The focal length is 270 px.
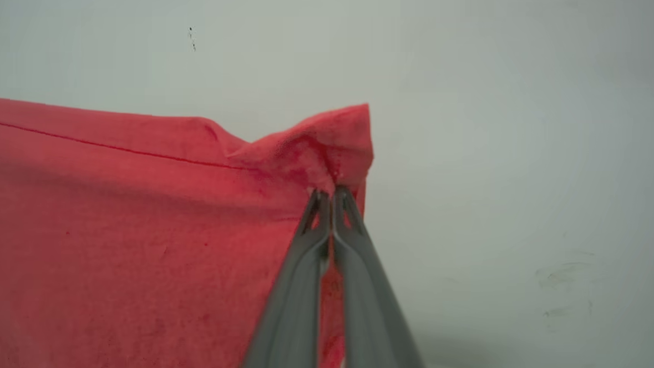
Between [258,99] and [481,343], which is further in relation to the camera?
[481,343]

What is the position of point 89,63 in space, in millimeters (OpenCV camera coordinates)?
(-483, -245, 528)

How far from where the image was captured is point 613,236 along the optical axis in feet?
1.433

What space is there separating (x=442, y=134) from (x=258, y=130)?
32.0 centimetres

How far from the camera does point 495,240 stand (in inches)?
19.02

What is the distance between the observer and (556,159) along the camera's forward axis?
0.410 metres

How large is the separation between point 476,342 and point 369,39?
64.5 centimetres

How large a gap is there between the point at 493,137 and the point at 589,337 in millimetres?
484

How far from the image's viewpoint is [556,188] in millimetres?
427

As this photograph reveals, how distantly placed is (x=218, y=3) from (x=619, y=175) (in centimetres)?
69.6

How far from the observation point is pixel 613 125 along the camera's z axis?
374mm

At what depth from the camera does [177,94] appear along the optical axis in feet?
1.684

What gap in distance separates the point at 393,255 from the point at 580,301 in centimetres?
36.3

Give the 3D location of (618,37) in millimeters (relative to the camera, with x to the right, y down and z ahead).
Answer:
(392, -196, 335)

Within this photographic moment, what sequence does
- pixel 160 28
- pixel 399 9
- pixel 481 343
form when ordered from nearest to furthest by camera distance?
pixel 399 9
pixel 160 28
pixel 481 343

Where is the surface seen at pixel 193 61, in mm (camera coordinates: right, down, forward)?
(-242, -223, 484)

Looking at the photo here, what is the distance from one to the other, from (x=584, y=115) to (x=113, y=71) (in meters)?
0.824

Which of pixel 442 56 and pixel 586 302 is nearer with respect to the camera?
pixel 442 56

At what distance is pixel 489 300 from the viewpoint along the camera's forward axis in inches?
21.09

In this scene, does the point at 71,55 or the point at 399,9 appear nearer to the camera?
the point at 399,9

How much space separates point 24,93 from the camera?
585mm

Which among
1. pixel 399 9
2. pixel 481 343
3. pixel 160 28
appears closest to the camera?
pixel 399 9

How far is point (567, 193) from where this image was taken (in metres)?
0.426
